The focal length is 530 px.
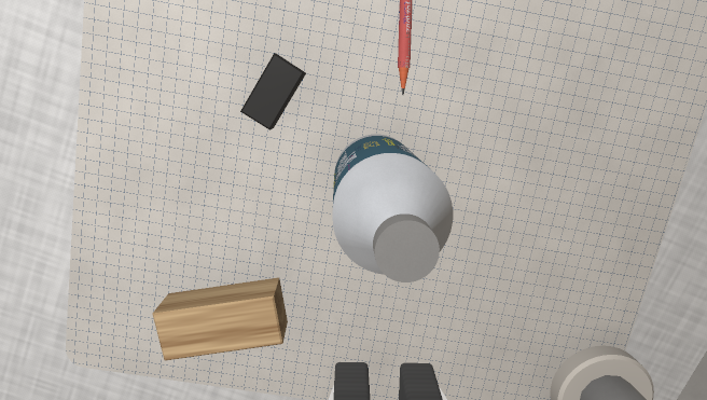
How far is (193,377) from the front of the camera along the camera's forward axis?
0.487 metres

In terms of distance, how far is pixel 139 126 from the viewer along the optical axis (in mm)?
438

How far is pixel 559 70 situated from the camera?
438mm

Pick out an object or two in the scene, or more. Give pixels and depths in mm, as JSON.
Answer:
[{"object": "bottle", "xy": [385, 196], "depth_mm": 274}, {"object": "block", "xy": [273, 92], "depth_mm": 409}, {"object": "pen", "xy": [405, 21], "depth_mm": 417}]

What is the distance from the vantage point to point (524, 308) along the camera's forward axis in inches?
18.95

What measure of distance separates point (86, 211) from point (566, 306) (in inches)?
16.99

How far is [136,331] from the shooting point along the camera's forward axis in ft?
1.560

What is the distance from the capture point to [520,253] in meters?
0.470

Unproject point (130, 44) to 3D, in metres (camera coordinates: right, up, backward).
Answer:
(-0.176, 0.122, -0.425)

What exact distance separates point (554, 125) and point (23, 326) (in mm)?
497

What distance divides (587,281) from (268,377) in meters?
0.305

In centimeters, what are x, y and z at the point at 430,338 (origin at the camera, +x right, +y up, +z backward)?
(7.1, -12.7, -48.5)

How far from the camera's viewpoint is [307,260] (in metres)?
0.466

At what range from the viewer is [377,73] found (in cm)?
43.5

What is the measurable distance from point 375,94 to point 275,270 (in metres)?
0.174
